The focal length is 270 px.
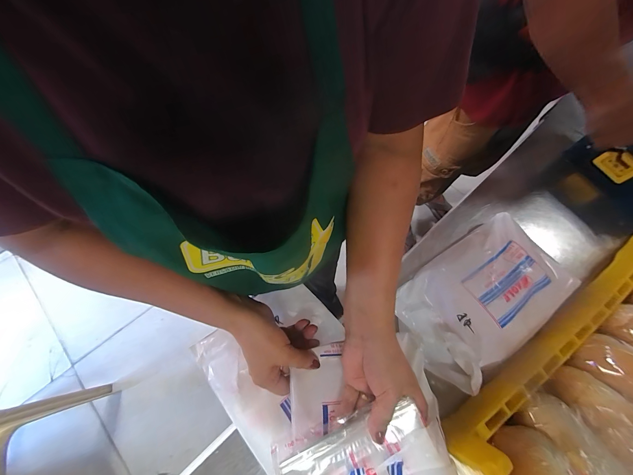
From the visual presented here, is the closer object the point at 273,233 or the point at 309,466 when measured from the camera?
the point at 273,233

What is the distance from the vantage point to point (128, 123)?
14.6 cm

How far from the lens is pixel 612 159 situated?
1.643ft

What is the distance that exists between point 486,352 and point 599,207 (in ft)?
1.44

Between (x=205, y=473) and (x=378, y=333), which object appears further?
(x=205, y=473)

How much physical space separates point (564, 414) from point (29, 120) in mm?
509

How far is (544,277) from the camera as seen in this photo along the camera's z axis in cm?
39.2

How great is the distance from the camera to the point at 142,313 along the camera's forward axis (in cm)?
102.6

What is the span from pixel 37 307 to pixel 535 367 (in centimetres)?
182.3

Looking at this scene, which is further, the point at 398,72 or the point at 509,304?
the point at 509,304

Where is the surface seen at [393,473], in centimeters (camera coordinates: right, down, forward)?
(8.0, 24.7, 27.9)

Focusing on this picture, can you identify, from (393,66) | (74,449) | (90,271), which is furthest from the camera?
(74,449)

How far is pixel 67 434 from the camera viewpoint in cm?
81.2

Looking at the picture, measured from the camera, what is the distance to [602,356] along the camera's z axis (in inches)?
13.00

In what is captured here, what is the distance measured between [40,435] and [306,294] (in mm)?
982

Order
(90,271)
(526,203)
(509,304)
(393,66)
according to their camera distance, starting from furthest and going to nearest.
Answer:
(526,203)
(509,304)
(90,271)
(393,66)

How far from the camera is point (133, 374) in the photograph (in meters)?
0.94

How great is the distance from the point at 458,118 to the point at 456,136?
40 millimetres

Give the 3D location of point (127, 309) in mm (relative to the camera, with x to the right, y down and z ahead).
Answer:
(-732, 279, 1028)

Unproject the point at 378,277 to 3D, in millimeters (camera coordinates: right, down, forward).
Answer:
(66, 43, 281)

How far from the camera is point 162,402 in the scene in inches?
36.31

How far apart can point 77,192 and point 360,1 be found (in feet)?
0.66

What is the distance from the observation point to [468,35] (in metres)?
0.20
